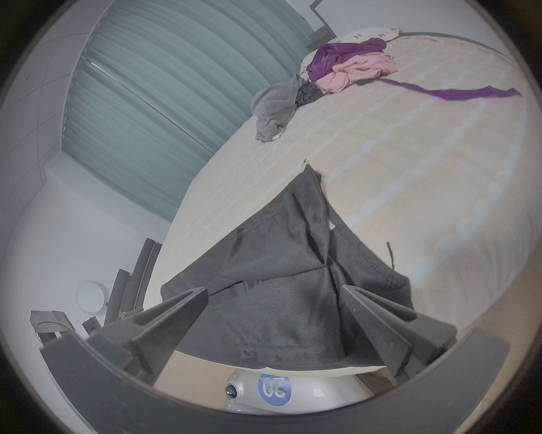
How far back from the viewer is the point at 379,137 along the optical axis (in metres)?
0.161

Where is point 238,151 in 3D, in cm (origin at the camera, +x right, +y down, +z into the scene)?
(-15.6, -31.5, 65.2)

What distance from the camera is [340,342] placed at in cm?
8.5

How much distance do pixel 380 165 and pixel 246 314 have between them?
0.238 m

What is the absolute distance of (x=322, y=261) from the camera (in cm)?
12.7

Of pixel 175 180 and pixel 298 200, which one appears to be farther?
pixel 175 180

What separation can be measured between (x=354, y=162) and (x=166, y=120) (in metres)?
1.907

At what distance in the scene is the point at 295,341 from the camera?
10.5cm

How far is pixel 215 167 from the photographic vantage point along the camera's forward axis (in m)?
0.841

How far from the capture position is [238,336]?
0.143 metres

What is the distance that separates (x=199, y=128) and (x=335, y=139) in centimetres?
167.2

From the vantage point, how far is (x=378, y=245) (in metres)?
0.111

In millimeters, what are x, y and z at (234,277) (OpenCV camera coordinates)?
(-52, 86, 197)

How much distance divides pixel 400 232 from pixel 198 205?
71.0cm

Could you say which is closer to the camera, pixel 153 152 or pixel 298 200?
pixel 298 200

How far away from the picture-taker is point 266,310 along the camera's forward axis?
0.141 meters

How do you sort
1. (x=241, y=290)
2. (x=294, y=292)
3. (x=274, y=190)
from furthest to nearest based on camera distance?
(x=274, y=190) → (x=241, y=290) → (x=294, y=292)

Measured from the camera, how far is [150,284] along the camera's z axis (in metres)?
0.701

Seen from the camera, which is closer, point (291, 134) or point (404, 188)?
point (404, 188)

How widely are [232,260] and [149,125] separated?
6.502 ft

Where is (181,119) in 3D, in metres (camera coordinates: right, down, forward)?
(-0.969, -1.056, 1.248)

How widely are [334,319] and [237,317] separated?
0.118m

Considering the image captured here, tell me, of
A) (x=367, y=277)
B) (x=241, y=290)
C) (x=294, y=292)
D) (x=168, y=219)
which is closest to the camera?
(x=367, y=277)
